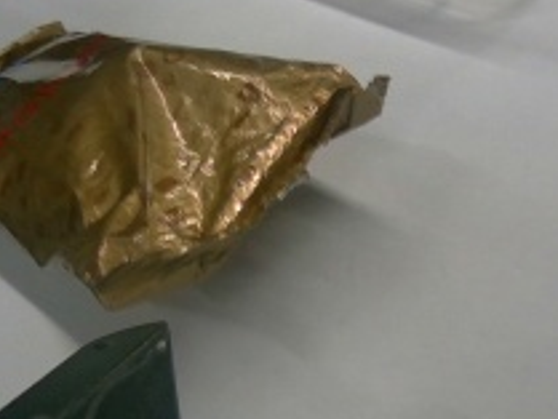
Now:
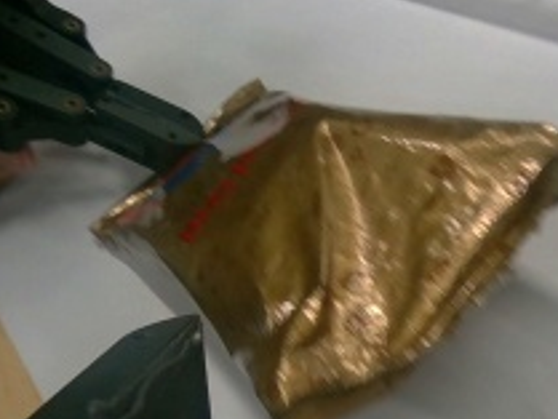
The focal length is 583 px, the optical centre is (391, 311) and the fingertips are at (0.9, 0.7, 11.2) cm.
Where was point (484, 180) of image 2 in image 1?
[284, 105]
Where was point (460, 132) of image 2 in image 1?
[264, 66]
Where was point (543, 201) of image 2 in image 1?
[332, 122]
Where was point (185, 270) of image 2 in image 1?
out of view
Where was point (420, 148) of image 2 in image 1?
[228, 76]
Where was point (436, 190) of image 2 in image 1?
[243, 112]
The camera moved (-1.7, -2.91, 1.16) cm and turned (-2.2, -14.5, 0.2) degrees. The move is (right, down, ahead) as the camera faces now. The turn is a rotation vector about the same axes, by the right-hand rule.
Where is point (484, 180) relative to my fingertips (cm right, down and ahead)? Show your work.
Match in image 1: (284, 105)
Lens distortion: small
Without the rotation = (284, 105) rotated by (2.2, 14.5, -0.2) degrees = (432, 83)
Disparity in y = 83 - 180 = -97 px
Pixels from centre = 83 - 311 = -228 px
Depth = (focal length * move down - pixels from centre * move ahead) / disparity = (583 * (-2.91) - (-228) * 1.16) / (-97) = (-1696.53 - (-264.48)) / (-97) = -1432.05 / (-97) = 14.8 cm
Right of the camera = (x - centre x) * depth / focal length = (484 - 391) * 14.8 / 583 = 2.4 cm
Down from the camera = (y - centre y) * depth / focal length = (180 - 311) * 14.8 / 583 = -3.3 cm
From the fingertips = (right, down, depth) - fingertips = (2.4, -3.3, 14.8) - (0.9, 0.7, 11.2) = (1.5, -4.0, 3.6) cm
Between the fingers? no
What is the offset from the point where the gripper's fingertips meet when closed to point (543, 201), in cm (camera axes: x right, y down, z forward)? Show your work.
Match in image 1: (332, 122)
Lens distortion: small
Without the rotation = (332, 122) rotated by (2.2, 14.5, -0.2) degrees = (480, 95)
Disparity in y = 95 - 201 = -106 px
Pixels from centre = 95 - 311 = -216 px
Depth = (focal length * move down - pixels from centre * move ahead) / disparity = (583 * (-2.91) - (-216) * 1.16) / (-106) = (-1696.53 - (-250.56)) / (-106) = -1445.97 / (-106) = 13.6 cm
Right of the camera = (x - centre x) * depth / focal length = (543 - 391) * 13.6 / 583 = 3.5 cm
Down from the camera = (y - centre y) * depth / focal length = (201 - 311) * 13.6 / 583 = -2.6 cm
From the fingertips = (right, down, depth) - fingertips = (3.5, -2.6, 13.6) - (0.9, 0.7, 11.2) = (2.6, -3.3, 2.4) cm
Between the fingers? no
